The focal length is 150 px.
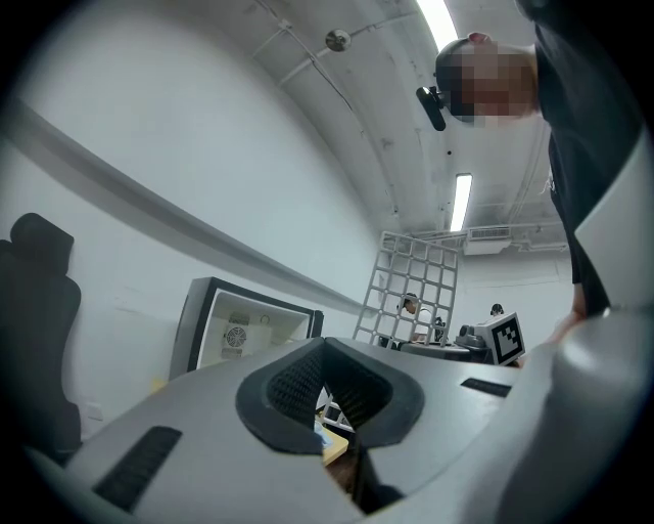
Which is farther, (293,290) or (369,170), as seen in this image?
(369,170)

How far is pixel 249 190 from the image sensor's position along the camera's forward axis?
0.844 meters

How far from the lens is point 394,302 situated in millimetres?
3296

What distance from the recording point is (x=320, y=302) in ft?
5.214

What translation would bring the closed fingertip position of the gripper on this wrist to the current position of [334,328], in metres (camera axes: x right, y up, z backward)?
(0.110, -0.756, -1.678)

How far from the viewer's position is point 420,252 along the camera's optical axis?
132.96 inches

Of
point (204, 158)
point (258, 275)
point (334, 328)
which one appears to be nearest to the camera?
point (204, 158)

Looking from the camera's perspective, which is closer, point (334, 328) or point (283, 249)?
point (283, 249)

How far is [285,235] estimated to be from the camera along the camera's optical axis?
1.074m

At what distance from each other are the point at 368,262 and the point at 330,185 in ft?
4.485

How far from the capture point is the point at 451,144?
1429 millimetres

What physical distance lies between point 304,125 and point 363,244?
1.756m

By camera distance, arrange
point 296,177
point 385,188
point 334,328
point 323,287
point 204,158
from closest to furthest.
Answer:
point 204,158 < point 296,177 < point 323,287 < point 334,328 < point 385,188

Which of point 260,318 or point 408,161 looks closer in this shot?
point 260,318

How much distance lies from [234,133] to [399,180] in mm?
2257

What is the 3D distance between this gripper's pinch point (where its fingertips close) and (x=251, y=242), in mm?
874

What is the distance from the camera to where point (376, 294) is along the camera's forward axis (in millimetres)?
2764

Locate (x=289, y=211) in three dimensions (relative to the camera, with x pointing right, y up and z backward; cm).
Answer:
(-26.6, 38.0, -111.6)

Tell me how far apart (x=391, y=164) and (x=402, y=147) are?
279 millimetres

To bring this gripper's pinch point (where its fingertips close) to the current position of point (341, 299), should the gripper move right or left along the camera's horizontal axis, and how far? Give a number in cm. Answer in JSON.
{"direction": "right", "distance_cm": 20.7}

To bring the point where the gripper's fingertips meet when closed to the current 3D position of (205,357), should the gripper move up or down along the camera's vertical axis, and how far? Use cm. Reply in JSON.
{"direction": "down", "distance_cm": 30.6}

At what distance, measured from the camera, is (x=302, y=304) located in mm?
1373

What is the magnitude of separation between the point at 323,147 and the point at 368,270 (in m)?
1.878

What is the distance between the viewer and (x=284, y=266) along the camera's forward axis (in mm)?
1067

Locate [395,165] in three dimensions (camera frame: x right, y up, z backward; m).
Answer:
(1.021, 1.388, -1.894)

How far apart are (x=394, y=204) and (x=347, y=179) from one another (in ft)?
2.769

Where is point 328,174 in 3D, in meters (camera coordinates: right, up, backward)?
(0.041, 1.001, -1.631)
